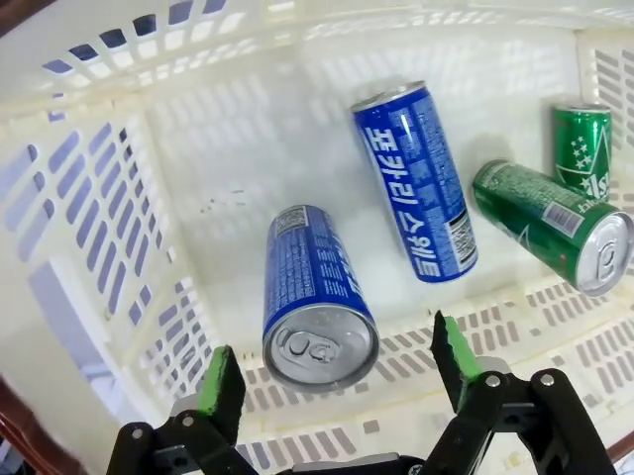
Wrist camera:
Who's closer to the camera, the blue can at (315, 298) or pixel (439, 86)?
The blue can at (315, 298), it seems.

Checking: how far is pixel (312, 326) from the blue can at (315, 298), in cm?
They're about 1.1 centimetres apart.

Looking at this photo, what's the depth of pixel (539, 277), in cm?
Estimated at 30.7 centimetres.

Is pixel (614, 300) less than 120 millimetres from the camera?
No

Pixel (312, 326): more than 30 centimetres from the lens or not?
No

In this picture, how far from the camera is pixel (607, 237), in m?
Looks like 0.143 metres.

